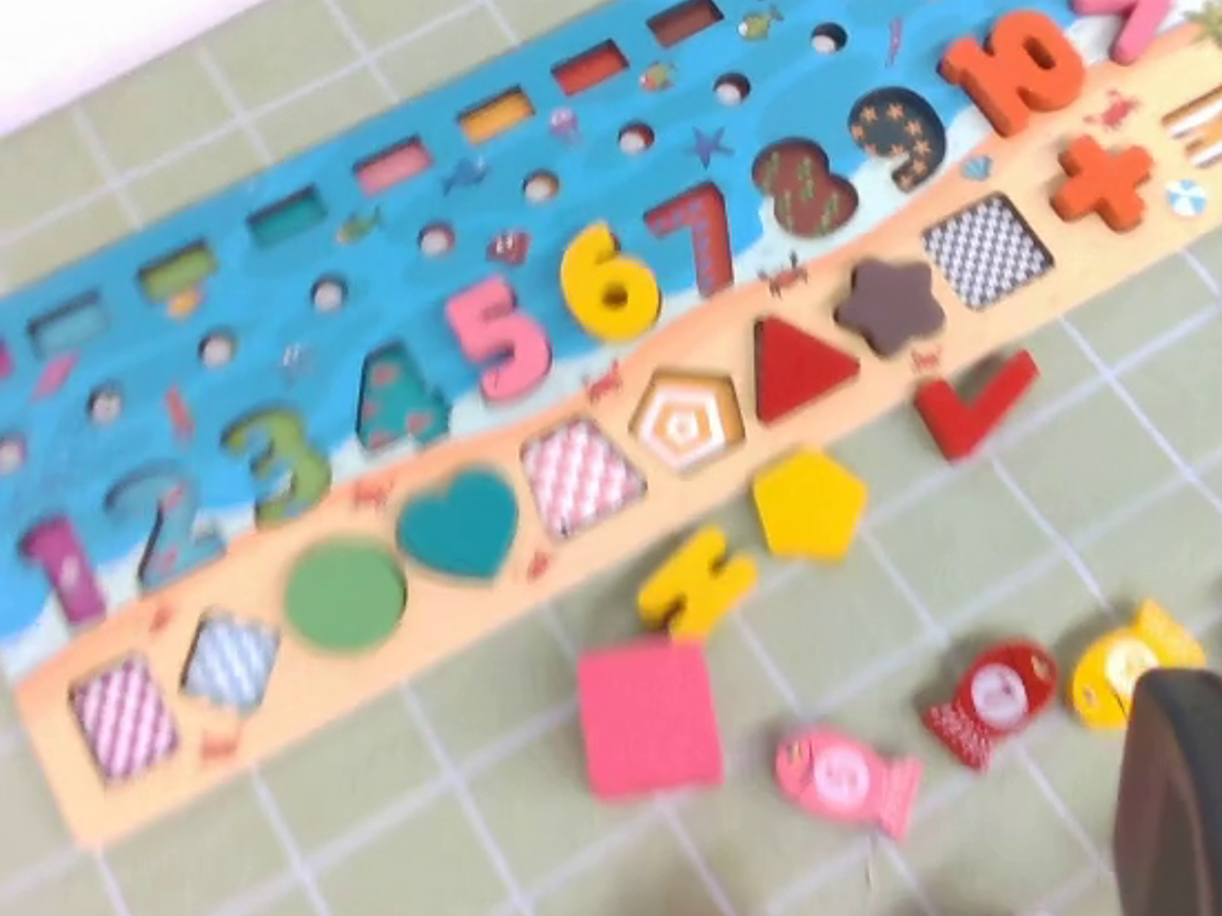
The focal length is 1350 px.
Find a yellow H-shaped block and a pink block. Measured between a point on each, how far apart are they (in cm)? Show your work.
Yellow H-shaped block: at (701, 582), depth ≈ 40.0 cm
Pink block: at (648, 699), depth ≈ 37.0 cm
Difference across the image ≈ 3.2 cm
Depth difference = 40.0 - 37.0 = 3.0 cm
Straight-line distance = sqrt(difference across the image^2 + depth difference^2) = sqrt(3.2^2 + 3.0^2) = 4.4 cm
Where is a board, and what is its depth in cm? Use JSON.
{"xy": [338, 420], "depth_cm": 43.7}
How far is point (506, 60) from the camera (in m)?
0.488
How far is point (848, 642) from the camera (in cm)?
40.9
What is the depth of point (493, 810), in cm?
39.3
